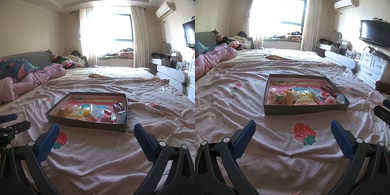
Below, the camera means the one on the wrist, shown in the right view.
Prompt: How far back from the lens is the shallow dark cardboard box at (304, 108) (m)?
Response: Looks like 0.268 m.

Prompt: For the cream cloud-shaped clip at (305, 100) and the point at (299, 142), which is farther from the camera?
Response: The cream cloud-shaped clip at (305, 100) is further.

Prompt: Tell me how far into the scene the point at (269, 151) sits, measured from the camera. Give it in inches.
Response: Close to 6.4 in.

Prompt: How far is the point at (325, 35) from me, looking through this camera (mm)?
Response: Close to 2453 mm.

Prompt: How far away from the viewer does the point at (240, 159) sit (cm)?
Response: Around 13.4 cm.

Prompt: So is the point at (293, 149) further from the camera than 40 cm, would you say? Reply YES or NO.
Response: NO

